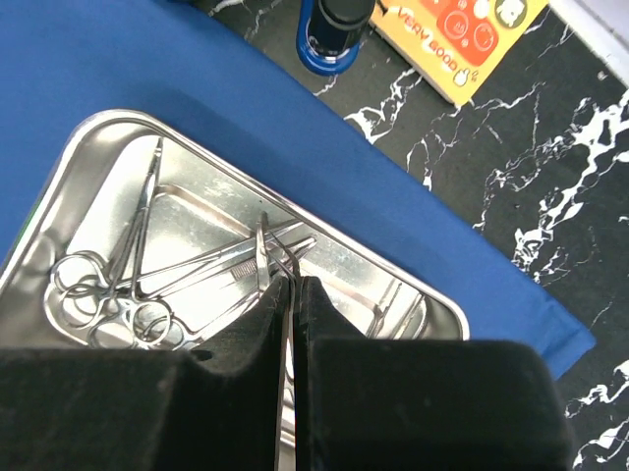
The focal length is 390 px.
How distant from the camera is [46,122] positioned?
8.54 inches

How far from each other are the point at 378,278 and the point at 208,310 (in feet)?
0.370

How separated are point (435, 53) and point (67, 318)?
0.278 metres

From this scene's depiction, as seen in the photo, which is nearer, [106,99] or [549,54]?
[106,99]

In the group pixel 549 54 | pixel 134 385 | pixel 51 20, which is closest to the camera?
pixel 134 385

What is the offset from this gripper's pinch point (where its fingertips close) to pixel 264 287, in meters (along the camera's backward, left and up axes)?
(-0.098, 0.024, -0.014)

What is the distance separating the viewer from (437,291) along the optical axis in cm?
21.6

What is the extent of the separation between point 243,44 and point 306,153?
0.231 ft

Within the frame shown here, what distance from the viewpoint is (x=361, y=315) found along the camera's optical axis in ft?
0.857

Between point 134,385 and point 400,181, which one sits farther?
point 400,181

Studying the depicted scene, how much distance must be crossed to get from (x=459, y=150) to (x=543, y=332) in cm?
14.0

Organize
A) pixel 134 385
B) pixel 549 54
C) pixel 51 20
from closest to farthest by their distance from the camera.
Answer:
pixel 134 385 → pixel 51 20 → pixel 549 54

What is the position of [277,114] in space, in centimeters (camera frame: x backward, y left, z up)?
(-22.7, 2.2, 7.4)

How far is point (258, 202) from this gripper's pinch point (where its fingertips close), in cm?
10.2

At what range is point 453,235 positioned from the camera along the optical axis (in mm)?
252

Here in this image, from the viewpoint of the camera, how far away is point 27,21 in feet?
0.674

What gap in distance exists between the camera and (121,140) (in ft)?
0.703

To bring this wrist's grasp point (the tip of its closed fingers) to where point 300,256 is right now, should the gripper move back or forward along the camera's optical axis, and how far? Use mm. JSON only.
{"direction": "forward", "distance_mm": 98}

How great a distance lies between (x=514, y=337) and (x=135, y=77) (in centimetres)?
29.5

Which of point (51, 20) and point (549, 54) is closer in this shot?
point (51, 20)

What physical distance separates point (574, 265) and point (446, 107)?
148 mm

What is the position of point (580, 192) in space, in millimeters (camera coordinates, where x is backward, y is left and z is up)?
(-265, -183, 32)

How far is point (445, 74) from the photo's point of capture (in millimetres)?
231

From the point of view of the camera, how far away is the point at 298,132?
231 mm

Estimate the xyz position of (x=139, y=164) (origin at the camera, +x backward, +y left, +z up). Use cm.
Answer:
(-22.7, 10.4, 4.4)

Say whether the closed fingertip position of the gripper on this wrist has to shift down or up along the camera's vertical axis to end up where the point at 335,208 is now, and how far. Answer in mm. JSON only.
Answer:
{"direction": "up", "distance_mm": 36}

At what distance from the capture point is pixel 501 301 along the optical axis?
26.4cm
